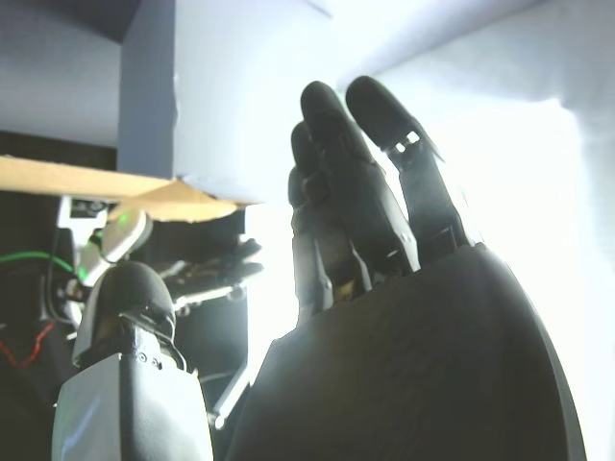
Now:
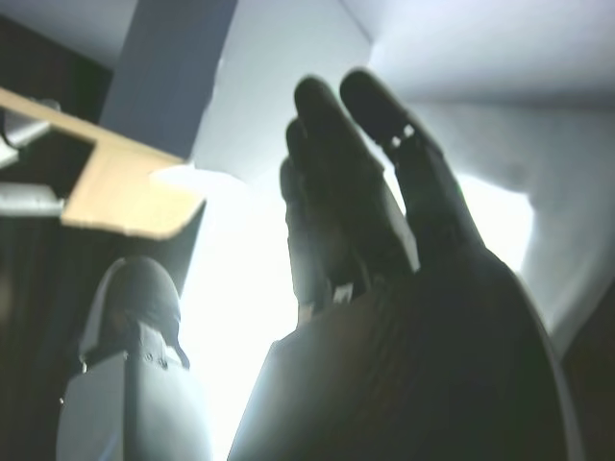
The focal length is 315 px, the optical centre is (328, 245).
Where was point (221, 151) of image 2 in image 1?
[203, 161]
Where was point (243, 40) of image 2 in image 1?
[191, 51]
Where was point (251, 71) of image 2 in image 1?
[209, 78]
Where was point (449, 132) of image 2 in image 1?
[447, 74]
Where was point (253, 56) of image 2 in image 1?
[206, 63]
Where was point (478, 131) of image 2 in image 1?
[477, 59]
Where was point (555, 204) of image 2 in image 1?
[593, 95]
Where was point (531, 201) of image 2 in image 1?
[563, 104]
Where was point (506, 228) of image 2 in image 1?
[545, 145]
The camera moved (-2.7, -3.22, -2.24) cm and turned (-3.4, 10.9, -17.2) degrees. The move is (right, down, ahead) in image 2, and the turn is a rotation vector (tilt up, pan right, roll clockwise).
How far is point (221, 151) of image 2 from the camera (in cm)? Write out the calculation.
Match in image 1: (203, 161)
Lens distortion: small
Without the rotation = (203, 161) rotated by (3.4, -10.9, 17.2) degrees = (163, 85)
Parallax in y = 85 - 151 = -66 px
Pixels from centre = 85 - 245 = -160 px
Depth = (focal length * move down - pixels from centre * move ahead) / parallax = (315 * (-3.22) - (-160) * (-2.24)) / (-66) = (-1014.3 - 358.4) / (-66) = -1372.7 / (-66) = 20.8 cm
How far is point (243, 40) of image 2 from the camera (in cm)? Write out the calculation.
Match in image 1: (191, 51)
Lens distortion: small
Without the rotation = (191, 51) rotated by (3.4, -10.9, 17.2) degrees = (184, -42)
Parallax in y = -42 - 40 = -82 px
Pixels from centre = -42 - 245 = -287 px
Depth = (focal length * move down - pixels from centre * move ahead) / parallax = (315 * (-3.22) - (-287) * (-2.24)) / (-82) = (-1014.3 - 642.88) / (-82) = -1657.18 / (-82) = 20.2 cm
